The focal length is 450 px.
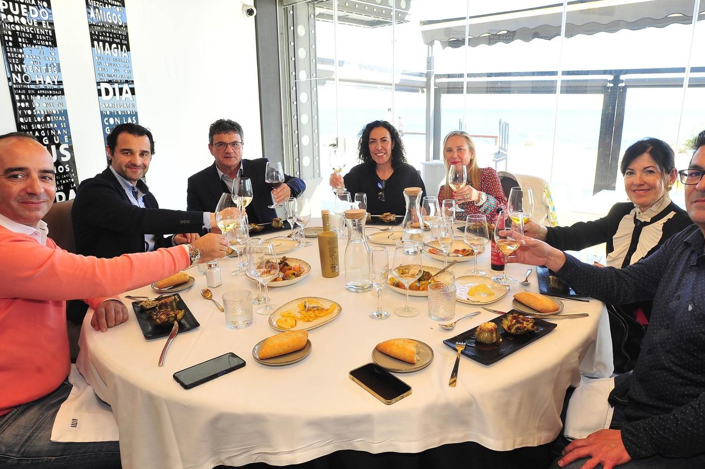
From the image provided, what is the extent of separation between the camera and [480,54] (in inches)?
181

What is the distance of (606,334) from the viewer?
1.60 m

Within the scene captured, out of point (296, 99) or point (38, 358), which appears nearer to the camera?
point (38, 358)

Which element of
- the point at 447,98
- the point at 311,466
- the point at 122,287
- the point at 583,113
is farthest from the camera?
the point at 447,98

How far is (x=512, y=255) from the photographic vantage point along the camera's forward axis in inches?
73.5

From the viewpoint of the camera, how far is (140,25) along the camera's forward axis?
4191mm

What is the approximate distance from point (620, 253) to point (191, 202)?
2.81 meters

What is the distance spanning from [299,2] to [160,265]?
5.05 m

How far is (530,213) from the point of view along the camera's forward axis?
185cm

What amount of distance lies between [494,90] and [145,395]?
4.42 meters

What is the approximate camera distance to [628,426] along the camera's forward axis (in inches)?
47.5

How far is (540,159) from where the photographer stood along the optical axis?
4416mm

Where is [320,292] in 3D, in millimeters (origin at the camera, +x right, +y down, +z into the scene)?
(-123, 222, 1754)

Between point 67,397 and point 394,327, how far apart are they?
1104 mm

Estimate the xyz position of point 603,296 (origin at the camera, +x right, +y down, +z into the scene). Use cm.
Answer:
(92, 23, 160)

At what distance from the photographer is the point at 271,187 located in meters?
3.47

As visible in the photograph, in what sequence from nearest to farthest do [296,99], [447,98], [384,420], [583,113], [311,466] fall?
1. [384,420]
2. [311,466]
3. [583,113]
4. [447,98]
5. [296,99]

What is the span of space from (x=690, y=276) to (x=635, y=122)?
3223 mm

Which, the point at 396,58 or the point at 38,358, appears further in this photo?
the point at 396,58

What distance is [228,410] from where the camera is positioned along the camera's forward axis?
1115 millimetres

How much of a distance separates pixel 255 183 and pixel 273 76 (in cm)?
294

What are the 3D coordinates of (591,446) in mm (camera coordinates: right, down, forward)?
(671, 593, 1233)

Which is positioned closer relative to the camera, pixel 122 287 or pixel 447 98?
pixel 122 287
